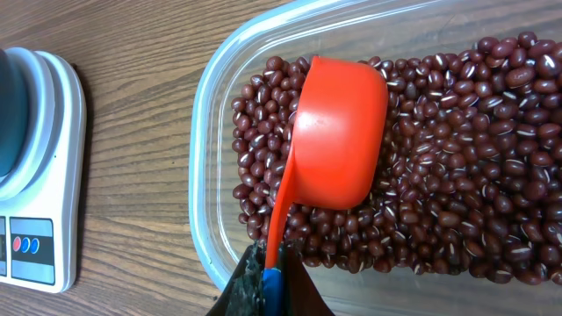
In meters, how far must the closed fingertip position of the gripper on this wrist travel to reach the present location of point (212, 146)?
0.054

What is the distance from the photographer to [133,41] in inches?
10.10

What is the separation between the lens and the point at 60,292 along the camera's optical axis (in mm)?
252

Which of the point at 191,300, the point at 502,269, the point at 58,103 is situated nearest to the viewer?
the point at 502,269

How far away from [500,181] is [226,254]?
11.0 cm

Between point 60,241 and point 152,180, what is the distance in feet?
0.312

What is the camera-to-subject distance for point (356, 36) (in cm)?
17.2

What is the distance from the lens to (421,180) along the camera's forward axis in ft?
0.392

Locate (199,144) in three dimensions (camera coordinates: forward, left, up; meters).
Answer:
(0.116, 0.032, 0.005)

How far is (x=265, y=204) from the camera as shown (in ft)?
0.427

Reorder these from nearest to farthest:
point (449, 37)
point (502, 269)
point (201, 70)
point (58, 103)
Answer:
point (502, 269) < point (449, 37) < point (201, 70) < point (58, 103)

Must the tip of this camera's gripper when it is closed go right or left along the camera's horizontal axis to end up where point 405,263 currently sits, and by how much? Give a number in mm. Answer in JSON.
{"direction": "right", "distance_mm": 53}

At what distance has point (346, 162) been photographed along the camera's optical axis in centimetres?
9.9

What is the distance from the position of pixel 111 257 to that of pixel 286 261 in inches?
8.37

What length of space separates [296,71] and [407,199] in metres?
0.073

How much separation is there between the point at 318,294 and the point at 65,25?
0.384 meters

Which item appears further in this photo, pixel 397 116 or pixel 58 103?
pixel 58 103

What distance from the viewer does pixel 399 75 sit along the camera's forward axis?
0.125 metres

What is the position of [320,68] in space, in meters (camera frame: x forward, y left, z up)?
(0.106, -0.015, 0.033)

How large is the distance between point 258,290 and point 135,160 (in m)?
0.206

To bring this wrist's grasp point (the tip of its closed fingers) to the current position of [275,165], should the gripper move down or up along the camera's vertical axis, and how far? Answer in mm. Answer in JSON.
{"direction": "up", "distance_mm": 31}

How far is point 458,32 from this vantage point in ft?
0.489

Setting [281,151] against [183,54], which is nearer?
[281,151]

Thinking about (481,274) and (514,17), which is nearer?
(481,274)

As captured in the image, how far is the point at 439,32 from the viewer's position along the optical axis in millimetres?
153

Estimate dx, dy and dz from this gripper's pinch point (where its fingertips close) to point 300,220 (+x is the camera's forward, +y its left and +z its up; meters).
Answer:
(0.032, -0.010, 0.006)

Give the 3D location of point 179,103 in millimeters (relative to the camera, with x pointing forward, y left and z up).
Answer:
(223, 78, 42)
